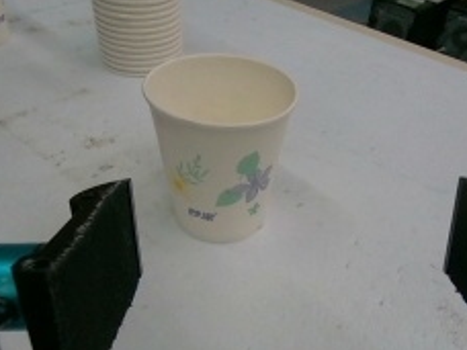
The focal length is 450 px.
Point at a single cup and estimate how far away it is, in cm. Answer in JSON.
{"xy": [224, 148], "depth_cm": 19.9}
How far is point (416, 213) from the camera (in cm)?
27.7
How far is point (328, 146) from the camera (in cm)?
32.4
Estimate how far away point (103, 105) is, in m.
0.34
